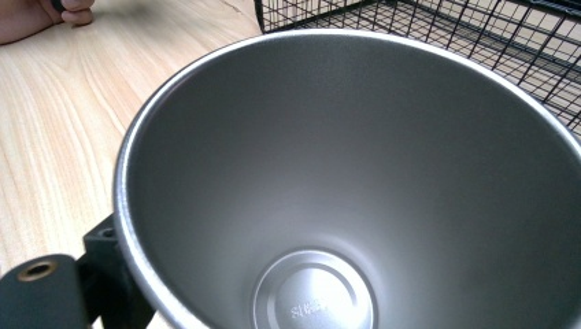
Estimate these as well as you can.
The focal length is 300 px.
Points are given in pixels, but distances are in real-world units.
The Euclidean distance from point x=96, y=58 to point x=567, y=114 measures 407 millimeters.
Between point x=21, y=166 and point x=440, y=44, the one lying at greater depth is point x=440, y=44.
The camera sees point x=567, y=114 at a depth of 224 millimeters.
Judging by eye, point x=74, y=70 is 271 millimeters from the camera.
